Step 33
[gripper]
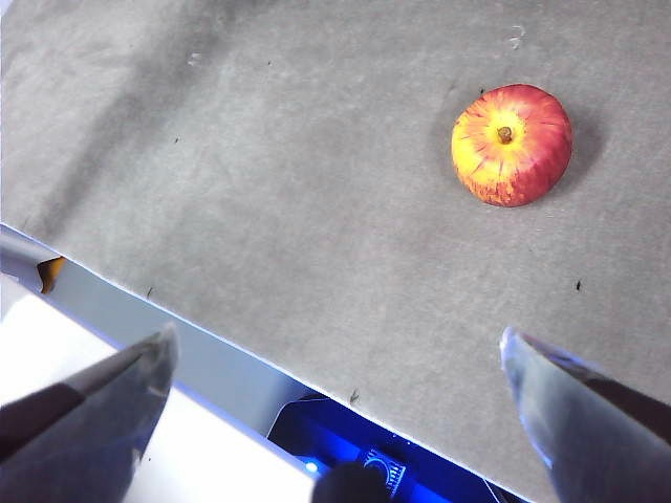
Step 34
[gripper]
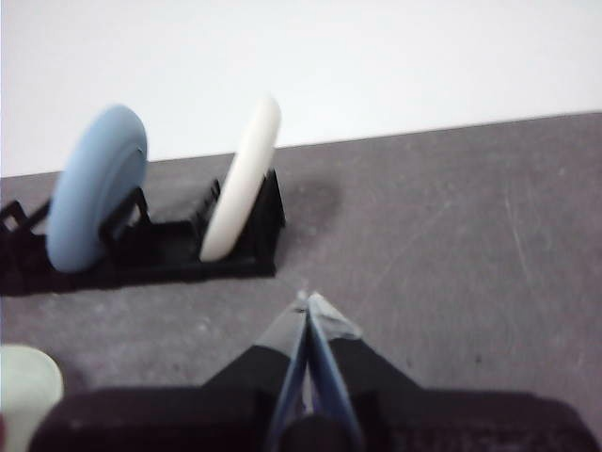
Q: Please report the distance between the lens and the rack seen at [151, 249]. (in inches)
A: around 20.7 inches
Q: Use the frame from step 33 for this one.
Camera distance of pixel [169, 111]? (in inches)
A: around 19.8 inches
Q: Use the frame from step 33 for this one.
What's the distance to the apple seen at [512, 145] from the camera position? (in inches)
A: around 11.0 inches
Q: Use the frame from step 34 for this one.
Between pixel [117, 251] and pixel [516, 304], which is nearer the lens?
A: pixel [516, 304]
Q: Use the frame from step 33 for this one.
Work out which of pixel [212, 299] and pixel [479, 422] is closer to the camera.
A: pixel [479, 422]
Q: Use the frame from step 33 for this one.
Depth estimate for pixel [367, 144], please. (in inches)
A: around 15.4 inches
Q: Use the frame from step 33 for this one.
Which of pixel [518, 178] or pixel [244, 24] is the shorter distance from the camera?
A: pixel [518, 178]
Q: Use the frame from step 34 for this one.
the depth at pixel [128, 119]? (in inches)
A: around 17.5 inches
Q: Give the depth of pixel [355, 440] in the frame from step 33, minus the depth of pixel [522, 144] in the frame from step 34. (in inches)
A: 10.5 inches
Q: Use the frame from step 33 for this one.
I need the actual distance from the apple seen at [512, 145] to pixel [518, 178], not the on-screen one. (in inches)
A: around 0.8 inches
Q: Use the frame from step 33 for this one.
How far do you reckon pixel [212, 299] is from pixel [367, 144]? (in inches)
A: around 7.3 inches
